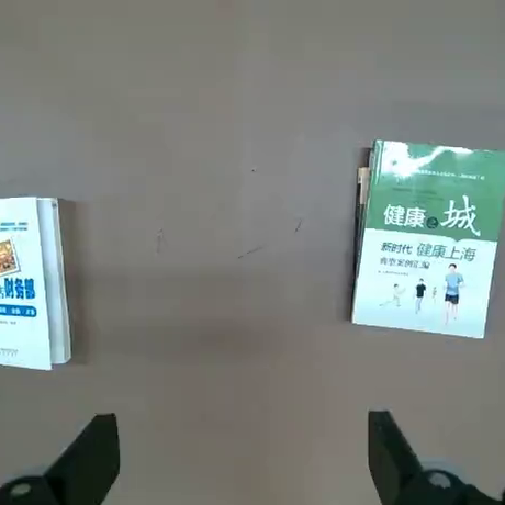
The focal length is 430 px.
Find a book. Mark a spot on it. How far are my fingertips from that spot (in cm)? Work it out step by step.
Where the fingertips would meet: pixel (247, 414), depth ≈ 15.6 cm
Book: pixel (428, 225), depth ≈ 54.4 cm
Ahead = object depth − fingertip depth = 54.4 − 15.6 = 38.8 cm
Right of the fingertips ≈ 21.1 cm
Down from the fingertips ≈ -10.6 cm
Straight-line distance = √(ahead² + right² + down²) = √(38.8² + 21.1² + (-10.6)²) = 45.4 cm
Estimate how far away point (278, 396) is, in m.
0.622
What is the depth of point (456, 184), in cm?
53.5
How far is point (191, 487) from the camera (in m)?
0.646
